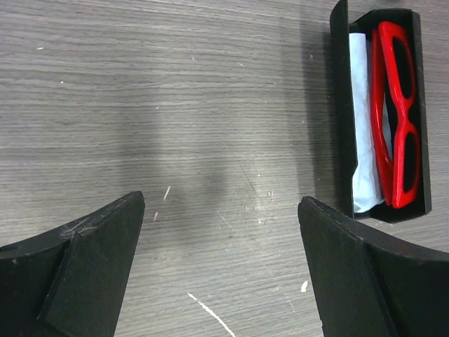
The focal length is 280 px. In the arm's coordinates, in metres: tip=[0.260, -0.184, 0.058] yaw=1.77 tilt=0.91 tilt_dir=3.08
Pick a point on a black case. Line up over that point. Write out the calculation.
Black case: at (405, 17)
Where the gripper would land: (200, 192)
Offset right in the picture ≈ 0.151 m
Offset up in the picture ≈ 0.133 m
Picture right, in the arm's axes = (cos(yaw), sin(yaw)) = (cos(1.77), sin(1.77)) = (-0.198, 0.980)
Picture up, in the arm's axes = (-sin(yaw), cos(yaw)) = (-0.980, -0.198)
Move = offset right × picture right + offset up × picture up = 0.151 × (-0.198, 0.980) + 0.133 × (-0.980, -0.198) = (-0.160, 0.122) m
Goal = tip + move = (0.260, -0.184) + (-0.160, 0.122) = (0.100, -0.062) m
Length of the move = √((-0.160)² + 0.122²) = 0.201 m
Already lined up (within 0.02 m)? 0.201 ≥ 0.02, so no
